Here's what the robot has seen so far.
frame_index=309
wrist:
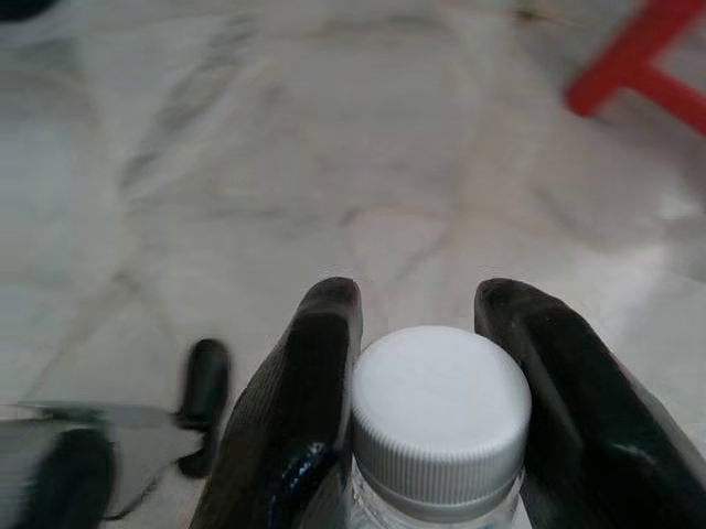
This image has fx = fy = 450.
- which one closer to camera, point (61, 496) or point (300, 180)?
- point (61, 496)
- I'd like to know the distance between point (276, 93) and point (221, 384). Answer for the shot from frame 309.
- 51.7 centimeters
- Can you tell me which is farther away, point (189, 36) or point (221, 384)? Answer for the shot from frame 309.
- point (189, 36)
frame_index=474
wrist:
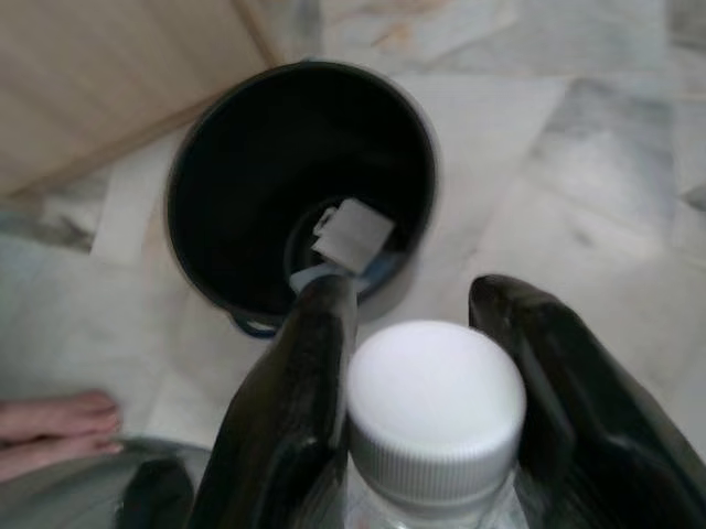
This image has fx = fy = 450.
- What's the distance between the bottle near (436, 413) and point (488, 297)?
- 2.9 centimeters
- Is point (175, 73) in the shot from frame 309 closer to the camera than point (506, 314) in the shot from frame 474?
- no
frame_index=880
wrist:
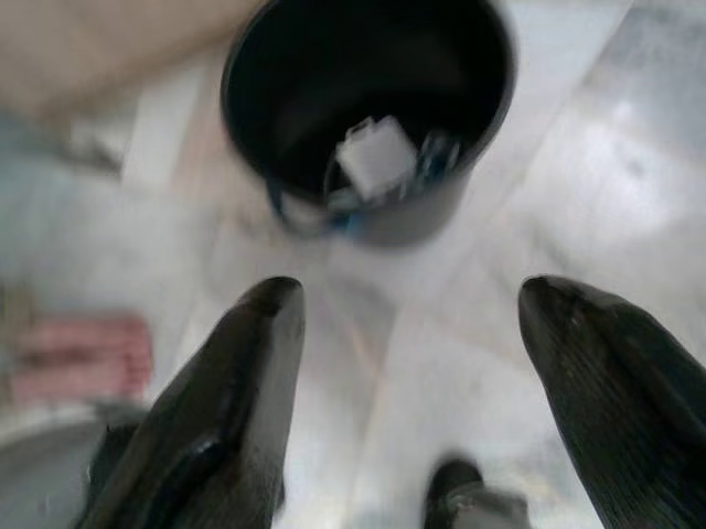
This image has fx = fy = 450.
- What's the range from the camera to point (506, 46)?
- 41.7 centimeters
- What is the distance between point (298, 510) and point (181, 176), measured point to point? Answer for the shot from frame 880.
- 58.6 centimeters
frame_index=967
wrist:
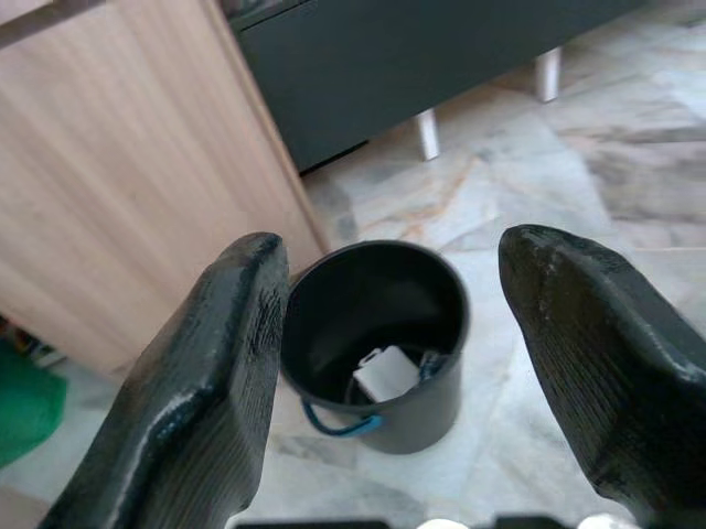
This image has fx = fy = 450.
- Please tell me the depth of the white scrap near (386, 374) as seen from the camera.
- 86.3 centimeters
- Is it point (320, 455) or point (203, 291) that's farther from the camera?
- point (320, 455)
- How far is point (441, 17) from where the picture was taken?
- 92.3 centimeters
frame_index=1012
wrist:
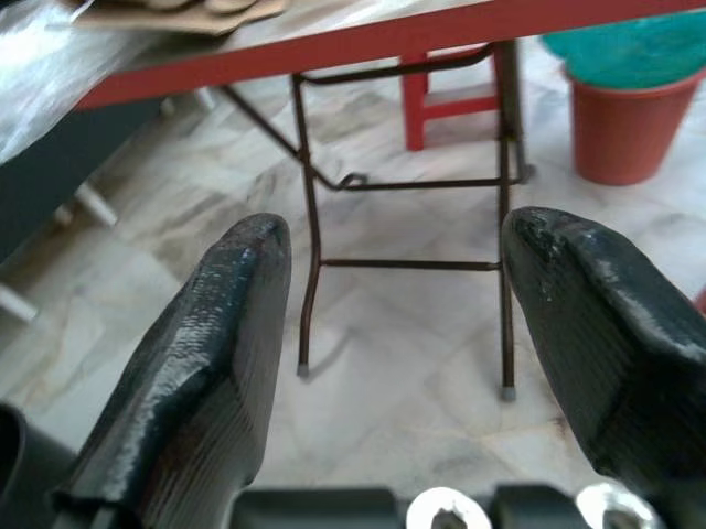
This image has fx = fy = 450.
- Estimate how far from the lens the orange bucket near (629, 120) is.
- 90.9 centimeters
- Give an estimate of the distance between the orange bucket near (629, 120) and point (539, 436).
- 65.3 centimeters
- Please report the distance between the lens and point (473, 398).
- 87.8 centimeters
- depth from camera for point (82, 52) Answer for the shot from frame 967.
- 61.9 centimeters
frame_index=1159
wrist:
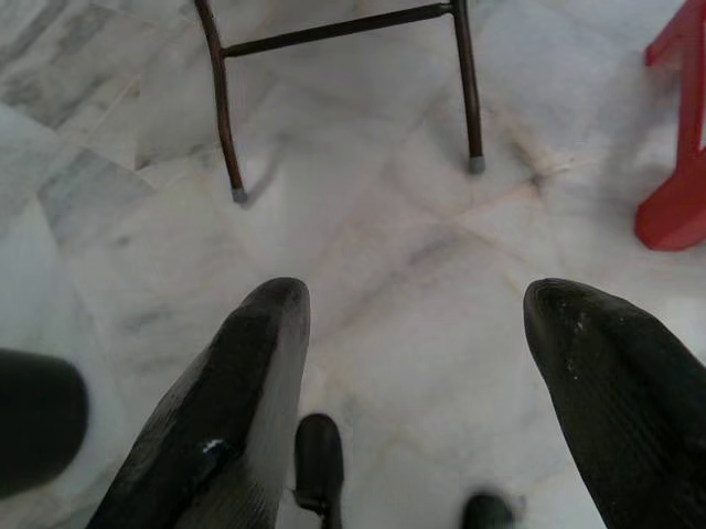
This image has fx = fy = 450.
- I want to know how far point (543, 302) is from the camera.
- 9.2 centimeters
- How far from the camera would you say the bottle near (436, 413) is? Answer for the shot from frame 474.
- 6.4 centimeters
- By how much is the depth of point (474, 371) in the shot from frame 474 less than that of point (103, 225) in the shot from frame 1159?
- 82.4 centimeters
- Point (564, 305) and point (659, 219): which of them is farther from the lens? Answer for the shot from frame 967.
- point (659, 219)
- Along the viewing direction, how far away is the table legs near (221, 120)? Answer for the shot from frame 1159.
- 75.3 centimeters
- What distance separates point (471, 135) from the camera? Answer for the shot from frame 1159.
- 70.1 centimeters
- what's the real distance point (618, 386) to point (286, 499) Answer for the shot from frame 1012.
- 4.7 centimeters
